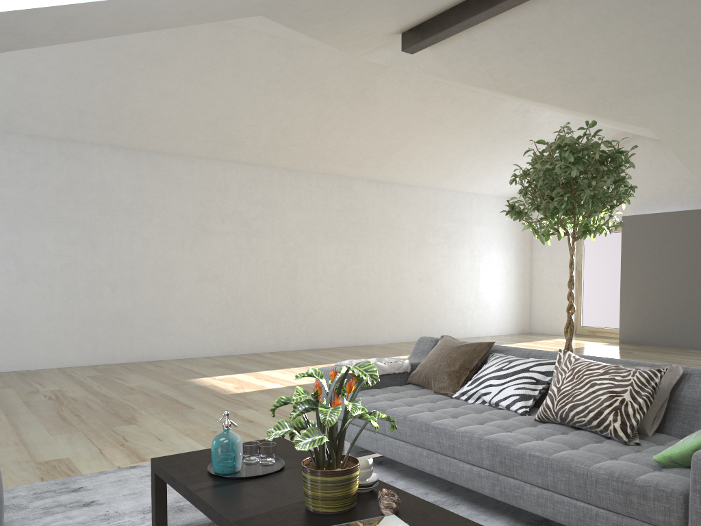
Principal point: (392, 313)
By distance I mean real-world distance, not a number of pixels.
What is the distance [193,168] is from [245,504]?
722cm

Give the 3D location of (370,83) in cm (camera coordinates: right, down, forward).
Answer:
(-28, -290, 765)

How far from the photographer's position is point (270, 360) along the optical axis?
26.9ft

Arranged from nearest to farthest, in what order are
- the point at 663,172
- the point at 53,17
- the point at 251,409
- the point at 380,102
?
the point at 53,17
the point at 251,409
the point at 380,102
the point at 663,172

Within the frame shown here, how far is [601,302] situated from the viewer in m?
11.7

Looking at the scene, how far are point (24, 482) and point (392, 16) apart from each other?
4495 mm

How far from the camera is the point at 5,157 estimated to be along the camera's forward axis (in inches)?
276

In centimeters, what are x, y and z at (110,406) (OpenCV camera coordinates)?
(-240, 79, 517)

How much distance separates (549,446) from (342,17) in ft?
12.3

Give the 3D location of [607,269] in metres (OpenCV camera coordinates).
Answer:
(4.10, -0.84, 11.59)

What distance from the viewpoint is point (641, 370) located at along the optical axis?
8.57 feet

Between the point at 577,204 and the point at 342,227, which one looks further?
the point at 342,227

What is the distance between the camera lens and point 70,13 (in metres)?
2.81

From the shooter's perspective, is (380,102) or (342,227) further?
(342,227)

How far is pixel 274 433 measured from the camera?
1.94 metres

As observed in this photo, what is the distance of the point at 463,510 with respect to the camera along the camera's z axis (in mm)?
2827

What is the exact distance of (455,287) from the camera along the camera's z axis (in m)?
11.5

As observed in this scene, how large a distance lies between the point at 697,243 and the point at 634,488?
347 inches

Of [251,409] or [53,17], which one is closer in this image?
[53,17]

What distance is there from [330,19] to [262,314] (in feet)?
17.0

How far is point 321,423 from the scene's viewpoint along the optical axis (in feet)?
6.39

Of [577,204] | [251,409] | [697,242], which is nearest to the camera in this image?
[577,204]

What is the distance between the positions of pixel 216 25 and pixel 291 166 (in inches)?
121
